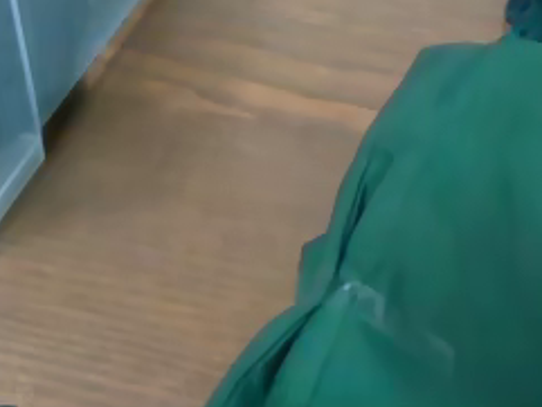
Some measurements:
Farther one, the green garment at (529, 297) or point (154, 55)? point (154, 55)
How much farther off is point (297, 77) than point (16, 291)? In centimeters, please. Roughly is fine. around 7 cm
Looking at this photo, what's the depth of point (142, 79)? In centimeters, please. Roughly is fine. around 34 cm
